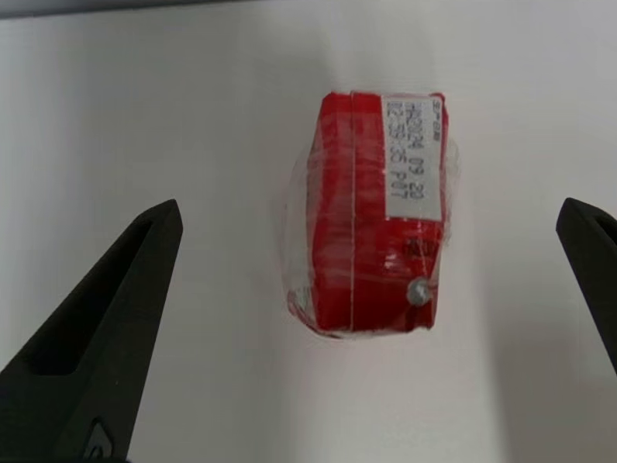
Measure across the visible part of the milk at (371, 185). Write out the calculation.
Physical span ~ 4.8 cm
Opposite edges: (347, 336), (387, 93)
Span in pixels = sqrt((387 - 347)**2 + (336 - 93)**2) = 246 px
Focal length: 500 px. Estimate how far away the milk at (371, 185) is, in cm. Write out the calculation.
Distance from the camera = focal length * physical span / span in pixels = 500 * 4.8 / 246 = 9.8 cm
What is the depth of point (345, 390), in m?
0.179
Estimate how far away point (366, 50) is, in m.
0.199
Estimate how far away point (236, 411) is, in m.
0.175
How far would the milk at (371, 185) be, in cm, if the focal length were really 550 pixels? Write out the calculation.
Distance from the camera = focal length * physical span / span in pixels = 550 * 4.8 / 246 = 10.7 cm
